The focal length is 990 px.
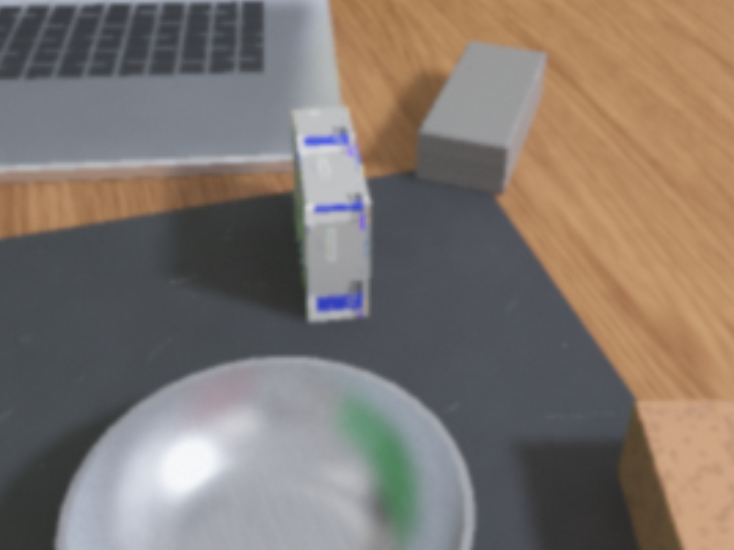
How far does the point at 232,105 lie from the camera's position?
1.966 ft

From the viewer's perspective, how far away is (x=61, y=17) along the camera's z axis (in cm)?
68.9

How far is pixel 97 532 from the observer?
35.5 cm

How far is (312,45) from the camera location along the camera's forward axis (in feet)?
2.17

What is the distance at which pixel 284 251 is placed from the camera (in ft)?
1.67
